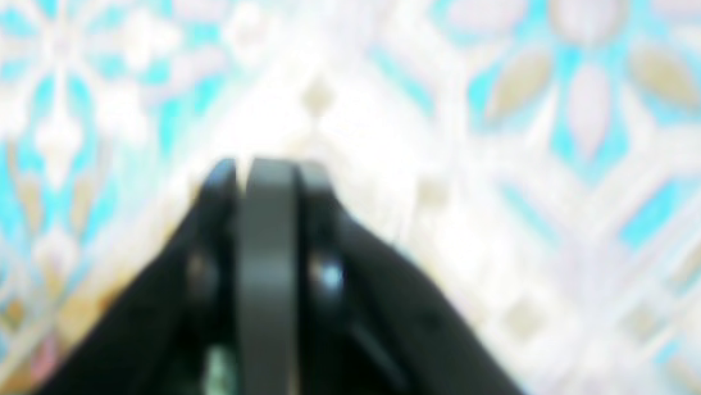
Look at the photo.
- the spot at pixel (450,234) camera depth: 155 mm
- the spot at pixel (355,131) depth: 160 mm
- the spot at pixel (591,313) distance from lens: 153 mm
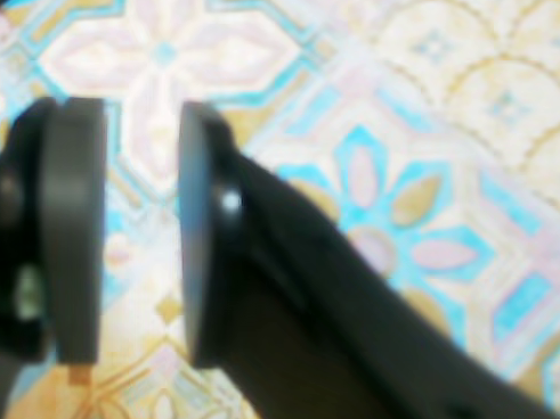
- the spot at pixel (136,24) camera depth: 197 mm
- the spot at pixel (533,254) depth: 195 mm
- the spot at pixel (22,29) distance from lens: 195 mm
